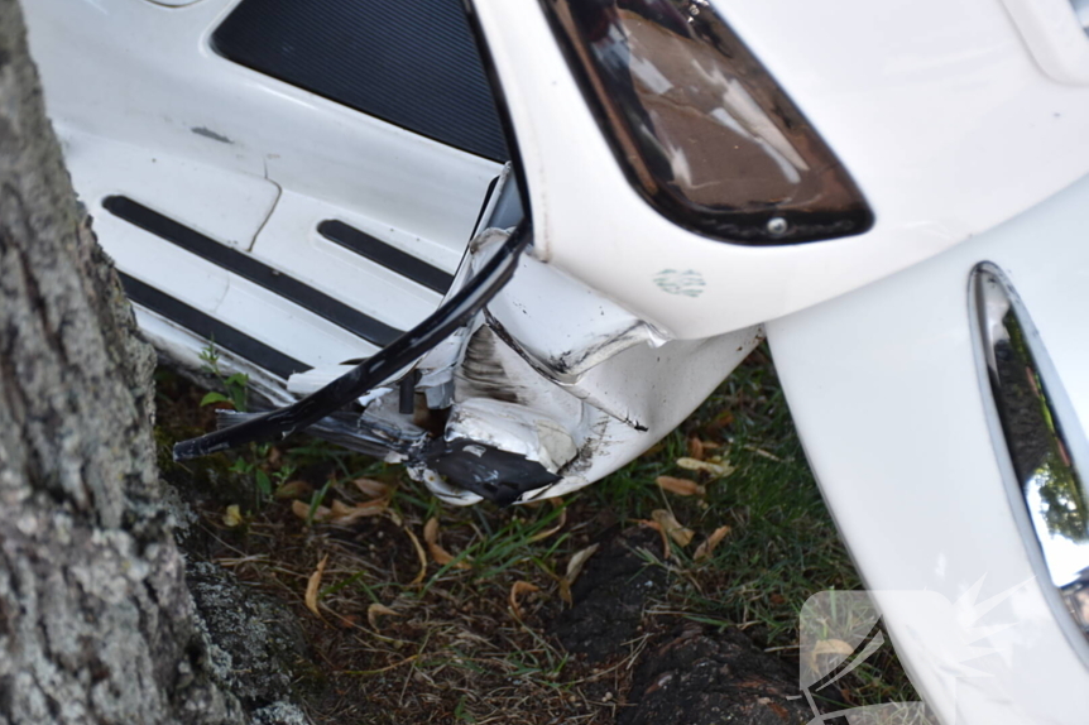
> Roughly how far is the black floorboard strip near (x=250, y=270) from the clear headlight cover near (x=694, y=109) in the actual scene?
~482 millimeters
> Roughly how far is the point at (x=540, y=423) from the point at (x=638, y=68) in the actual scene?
~247 millimeters
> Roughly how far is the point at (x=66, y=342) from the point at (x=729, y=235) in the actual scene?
~320 millimeters
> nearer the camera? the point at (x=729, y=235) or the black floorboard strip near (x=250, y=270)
the point at (x=729, y=235)
